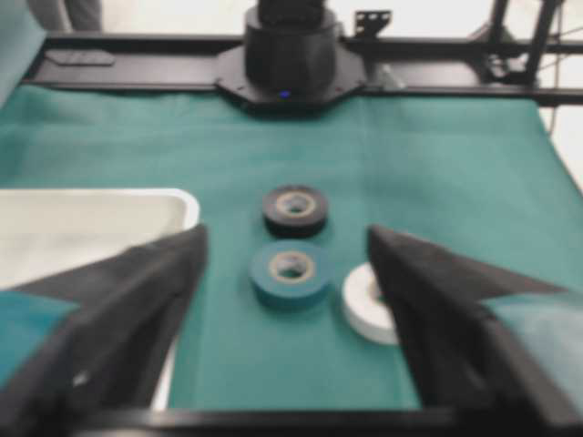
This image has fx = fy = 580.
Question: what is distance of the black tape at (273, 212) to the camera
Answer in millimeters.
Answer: Roughly 571 millimeters

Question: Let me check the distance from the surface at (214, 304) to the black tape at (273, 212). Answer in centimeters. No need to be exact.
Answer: Roughly 12 centimeters

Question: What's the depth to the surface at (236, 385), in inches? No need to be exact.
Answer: Roughly 17 inches

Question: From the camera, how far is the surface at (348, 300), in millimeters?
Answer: Roughly 482 millimeters

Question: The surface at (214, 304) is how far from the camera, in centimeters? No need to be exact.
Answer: Roughly 50 centimeters

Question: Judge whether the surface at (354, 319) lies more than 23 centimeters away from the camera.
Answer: Yes

